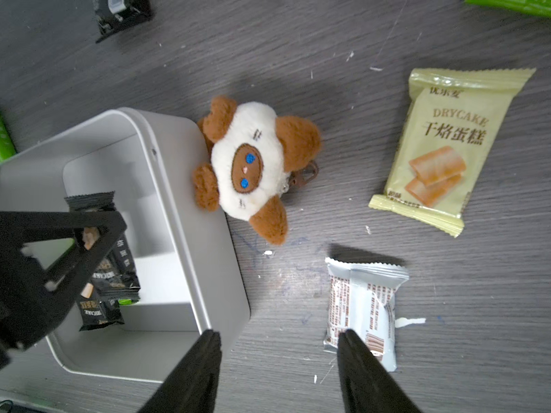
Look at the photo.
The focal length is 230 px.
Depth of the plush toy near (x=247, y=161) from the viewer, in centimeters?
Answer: About 14.6 cm from the camera.
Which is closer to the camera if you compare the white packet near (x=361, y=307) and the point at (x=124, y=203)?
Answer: The white packet near (x=361, y=307), by the look of it.
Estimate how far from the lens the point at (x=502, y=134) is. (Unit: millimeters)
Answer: Around 127 mm.
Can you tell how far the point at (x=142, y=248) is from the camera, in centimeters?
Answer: The depth is 23.9 cm.
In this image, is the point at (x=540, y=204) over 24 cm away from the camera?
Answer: No.
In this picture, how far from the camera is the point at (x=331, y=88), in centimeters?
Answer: I'd estimate 15.4 cm.
